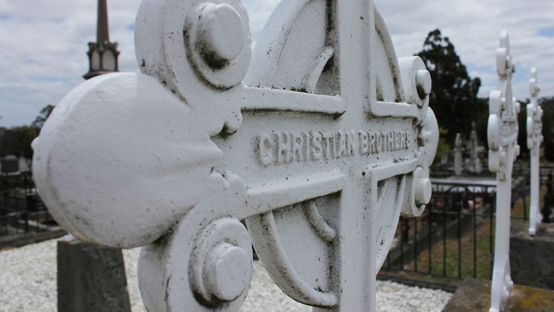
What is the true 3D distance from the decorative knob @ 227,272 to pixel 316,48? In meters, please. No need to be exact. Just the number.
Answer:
0.24
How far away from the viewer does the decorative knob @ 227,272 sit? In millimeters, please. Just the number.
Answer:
585
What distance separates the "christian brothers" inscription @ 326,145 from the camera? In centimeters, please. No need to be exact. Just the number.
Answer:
66
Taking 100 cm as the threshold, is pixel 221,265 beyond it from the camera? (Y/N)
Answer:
N
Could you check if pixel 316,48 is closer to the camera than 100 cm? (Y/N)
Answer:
Y
